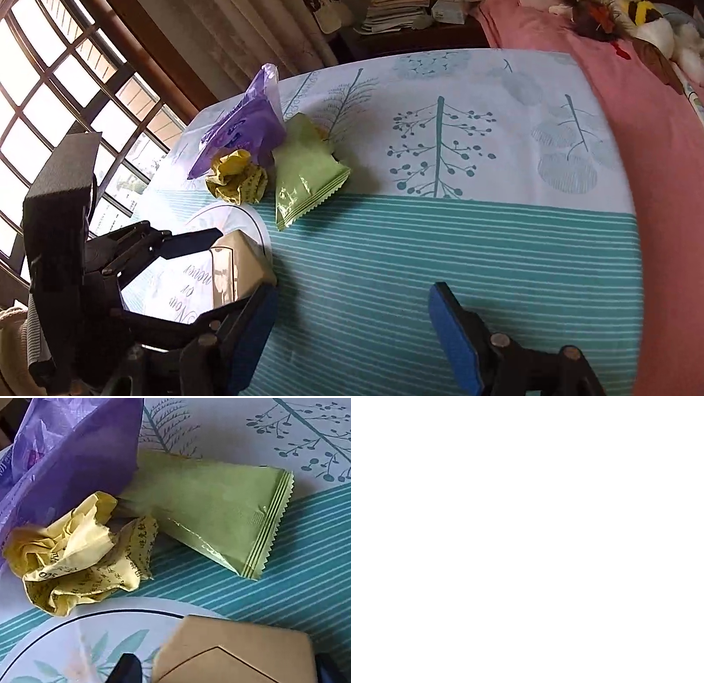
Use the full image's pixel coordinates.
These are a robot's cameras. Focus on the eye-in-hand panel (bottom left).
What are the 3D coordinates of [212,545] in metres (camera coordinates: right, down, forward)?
(0.017, 0.002, 0.137)

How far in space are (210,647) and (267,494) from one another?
0.080 metres

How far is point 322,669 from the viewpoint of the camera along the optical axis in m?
0.093

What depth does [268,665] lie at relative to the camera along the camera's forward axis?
0.315 feet

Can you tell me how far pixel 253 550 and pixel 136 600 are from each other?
2.44 inches

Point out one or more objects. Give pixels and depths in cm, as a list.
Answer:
- green wrapper (217, 509): 14.4 cm
- crumpled yellow paper (74, 555): 11.2 cm
- purple plastic bag (65, 456): 12.2 cm

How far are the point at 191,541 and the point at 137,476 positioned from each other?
0.052 meters

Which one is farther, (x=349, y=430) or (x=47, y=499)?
(x=349, y=430)

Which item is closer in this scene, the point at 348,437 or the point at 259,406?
the point at 348,437

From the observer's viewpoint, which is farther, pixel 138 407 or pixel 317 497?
pixel 317 497

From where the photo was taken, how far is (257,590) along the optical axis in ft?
0.449

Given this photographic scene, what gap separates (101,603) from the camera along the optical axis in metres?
0.153

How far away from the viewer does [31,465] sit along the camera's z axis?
0.574ft

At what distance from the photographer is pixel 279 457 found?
7.17 inches

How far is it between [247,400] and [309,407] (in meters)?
0.051

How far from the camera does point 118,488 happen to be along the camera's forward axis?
6.24 inches

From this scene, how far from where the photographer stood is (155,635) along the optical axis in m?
0.136

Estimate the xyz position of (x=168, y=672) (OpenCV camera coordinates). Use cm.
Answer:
(-0.3, 4.7, 10.2)
